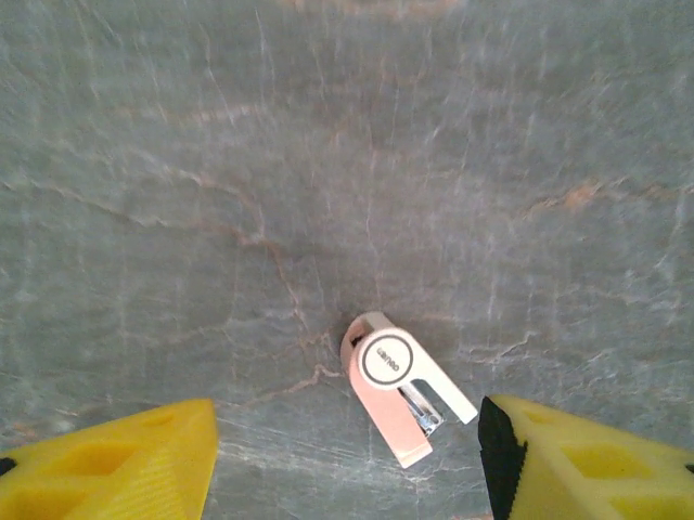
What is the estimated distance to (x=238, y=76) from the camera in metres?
0.17

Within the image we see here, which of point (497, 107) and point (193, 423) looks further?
point (497, 107)

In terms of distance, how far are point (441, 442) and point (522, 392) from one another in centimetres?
4.8

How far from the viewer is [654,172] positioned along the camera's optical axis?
216 mm

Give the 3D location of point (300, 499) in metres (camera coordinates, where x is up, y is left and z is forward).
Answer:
(-0.113, 0.019, 0.200)

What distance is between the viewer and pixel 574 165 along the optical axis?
0.680 feet

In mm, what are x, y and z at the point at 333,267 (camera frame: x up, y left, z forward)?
(-3, 4, 190)

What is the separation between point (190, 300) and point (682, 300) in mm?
253

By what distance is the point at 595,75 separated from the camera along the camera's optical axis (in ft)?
0.67

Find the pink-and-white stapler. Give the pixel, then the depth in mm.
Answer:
[393,392], 177 mm

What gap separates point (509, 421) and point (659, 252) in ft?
0.67

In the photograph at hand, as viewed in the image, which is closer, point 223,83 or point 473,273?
point 223,83

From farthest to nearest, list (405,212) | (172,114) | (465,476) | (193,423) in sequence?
(465,476), (405,212), (172,114), (193,423)

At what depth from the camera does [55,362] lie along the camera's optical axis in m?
0.17

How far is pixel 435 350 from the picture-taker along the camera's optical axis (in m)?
0.20

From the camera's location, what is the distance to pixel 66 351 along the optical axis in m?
0.17

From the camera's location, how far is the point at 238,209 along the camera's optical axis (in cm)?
18.0

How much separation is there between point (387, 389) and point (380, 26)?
0.15m
